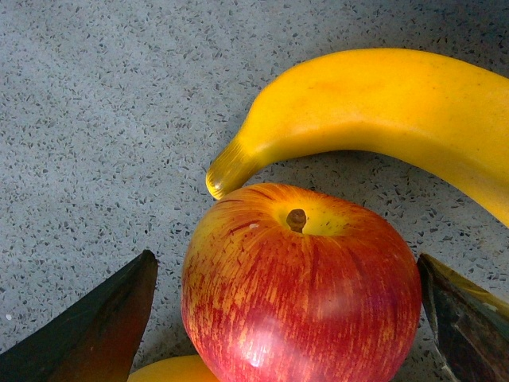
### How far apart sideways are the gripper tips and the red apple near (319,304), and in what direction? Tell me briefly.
6 mm to the right or so.

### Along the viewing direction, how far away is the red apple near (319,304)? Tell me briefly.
73 mm, roughly.

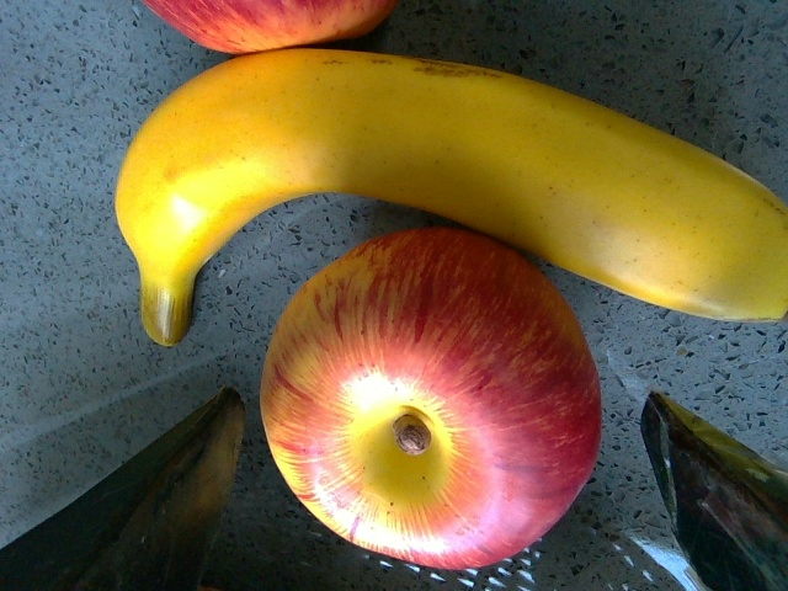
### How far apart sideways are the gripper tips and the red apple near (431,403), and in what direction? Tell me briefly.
2 mm to the left or so.

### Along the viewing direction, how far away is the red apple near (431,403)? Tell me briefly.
89 mm, roughly.

